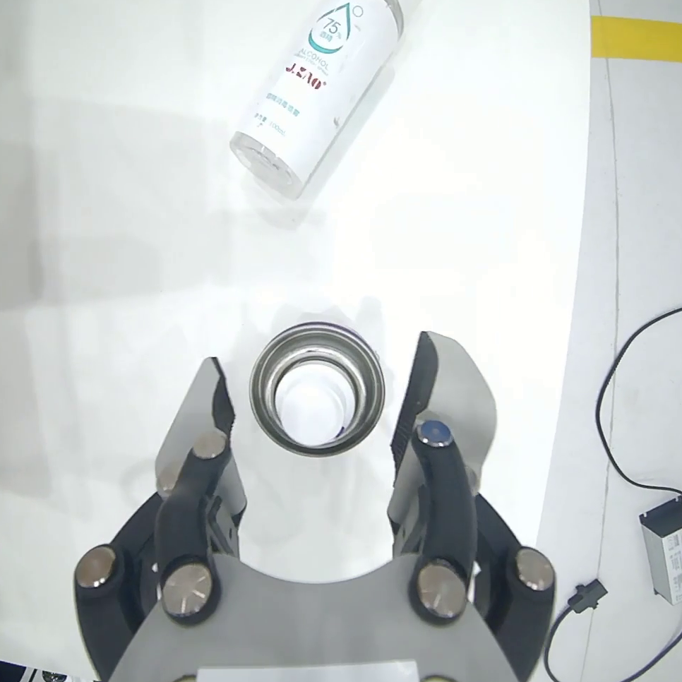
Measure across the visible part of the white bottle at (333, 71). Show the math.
Actual size ≈ 3.7 cm
Endpoints: (291, 44), (364, 92)
Apparent size = √((364 − 291)² + (92 − 44)²) = 87 px
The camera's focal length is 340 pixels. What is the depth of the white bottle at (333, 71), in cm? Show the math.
Distance = focal length × actual size ÷ apparent size = 340 × 3.7 ÷ 87 = 14.5 cm
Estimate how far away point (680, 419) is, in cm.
75.5
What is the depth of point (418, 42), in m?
0.172
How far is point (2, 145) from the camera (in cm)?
18.5
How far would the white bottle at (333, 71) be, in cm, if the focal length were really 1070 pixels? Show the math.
Distance = focal length × actual size ÷ apparent size = 1070 × 3.7 ÷ 87 = 45.5 cm
